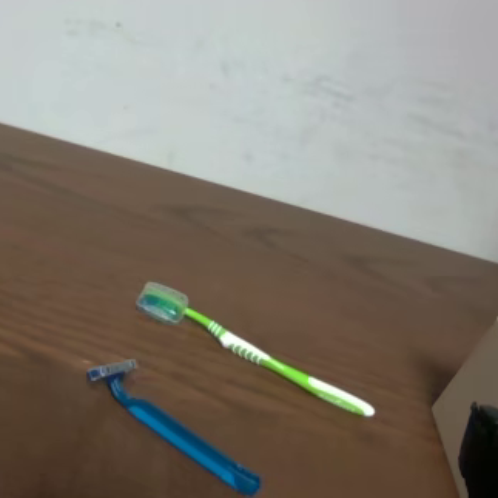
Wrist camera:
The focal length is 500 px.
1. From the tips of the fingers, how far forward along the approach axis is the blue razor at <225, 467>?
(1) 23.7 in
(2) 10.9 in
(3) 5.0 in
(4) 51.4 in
3
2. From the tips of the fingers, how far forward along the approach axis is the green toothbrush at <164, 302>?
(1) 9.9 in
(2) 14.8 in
1
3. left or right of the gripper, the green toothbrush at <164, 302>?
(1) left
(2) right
1
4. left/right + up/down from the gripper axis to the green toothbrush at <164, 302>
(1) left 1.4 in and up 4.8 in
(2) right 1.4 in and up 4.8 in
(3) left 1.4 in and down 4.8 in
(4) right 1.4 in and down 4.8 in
3
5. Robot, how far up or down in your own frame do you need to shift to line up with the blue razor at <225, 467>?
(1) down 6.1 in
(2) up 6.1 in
1
